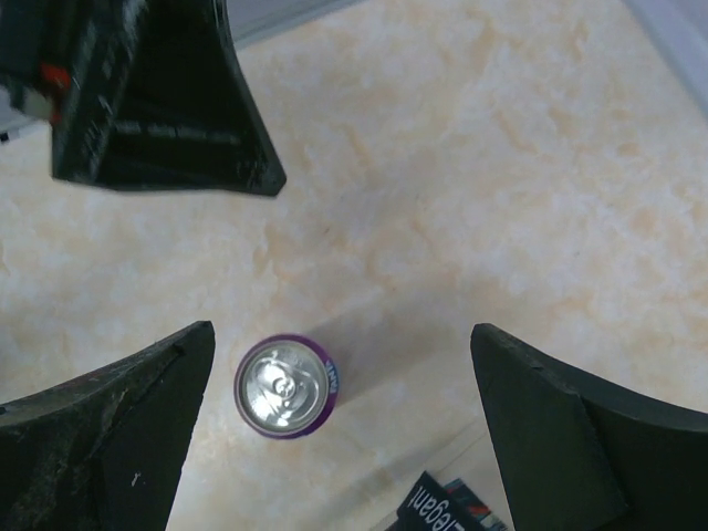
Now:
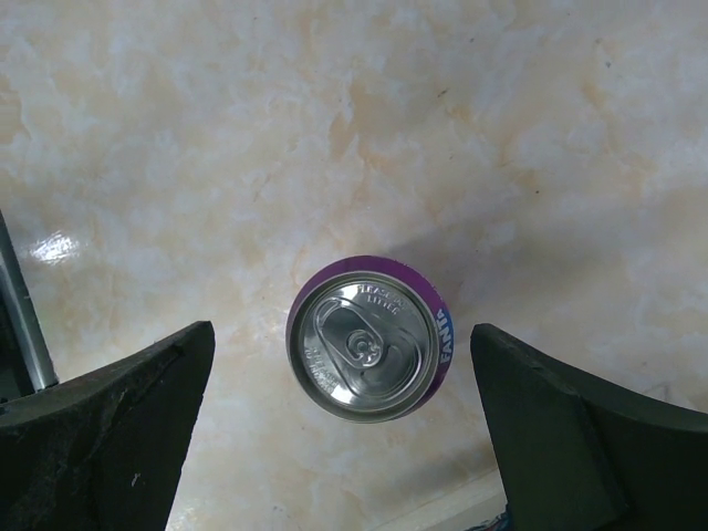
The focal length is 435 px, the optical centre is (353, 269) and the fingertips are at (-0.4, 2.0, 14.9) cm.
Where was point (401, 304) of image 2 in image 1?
[304, 358]
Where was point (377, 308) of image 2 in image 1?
[290, 362]
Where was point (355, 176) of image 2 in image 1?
[272, 287]
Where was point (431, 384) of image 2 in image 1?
[324, 408]
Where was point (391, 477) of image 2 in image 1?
[315, 513]
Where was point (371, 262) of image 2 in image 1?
[286, 337]
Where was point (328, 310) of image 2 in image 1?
[260, 367]
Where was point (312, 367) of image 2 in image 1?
[252, 404]
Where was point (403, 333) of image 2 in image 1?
[306, 376]
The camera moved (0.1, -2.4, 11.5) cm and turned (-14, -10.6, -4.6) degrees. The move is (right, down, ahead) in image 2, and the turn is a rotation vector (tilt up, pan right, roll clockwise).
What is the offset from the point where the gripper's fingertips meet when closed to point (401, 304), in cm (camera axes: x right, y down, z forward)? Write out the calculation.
In image 1: (304, 358)
Lens distortion: small
Without the rotation = (304, 358) rotated by (14, 10.6, 4.6) degrees = (383, 249)
Disparity in y = 249 - 304 = -55 px
Pixels from centre = 249 - 269 = -20 px
Depth = (focal length * move down - pixels from centre * move ahead) / disparity = (435 * (-2.4) - (-20) * 11.5) / (-55) = (-1044 - (-230)) / (-55) = -814 / (-55) = 14.8 cm
Right of the camera = (x - centre x) * depth / focal length = (401 - 353) * 14.8 / 435 = 1.6 cm
Down from the camera = (y - centre y) * depth / focal length = (304 - 269) * 14.8 / 435 = 1.2 cm
Offset = (right, down, depth) - fingertips = (1.6, 1.2, 14.8) - (-0.4, 2.0, 14.9) = (2.0, -0.8, -0.1) cm
Would the fingertips close on that exact spot? yes
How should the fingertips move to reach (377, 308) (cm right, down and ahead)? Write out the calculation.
In image 1: (290, 362)
Lens distortion: small
Without the rotation = (290, 362) rotated by (14, 10.6, 4.6) degrees = (369, 252)
Disparity in y = 252 - 308 = -56 px
Pixels from centre = 252 - 269 = -17 px
Depth = (focal length * move down - pixels from centre * move ahead) / disparity = (435 * (-2.4) - (-17) * 11.5) / (-56) = (-1044 - (-195.5)) / (-56) = -848.5 / (-56) = 15.2 cm
Right of the camera = (x - centre x) * depth / focal length = (377 - 353) * 15.2 / 435 = 0.8 cm
Down from the camera = (y - centre y) * depth / focal length = (308 - 269) * 15.2 / 435 = 1.4 cm
Offset = (right, down, depth) - fingertips = (0.8, 1.4, 15.2) - (-0.4, 2.0, 14.9) = (1.2, -0.6, 0.3) cm
Would the fingertips close on that exact spot? maybe
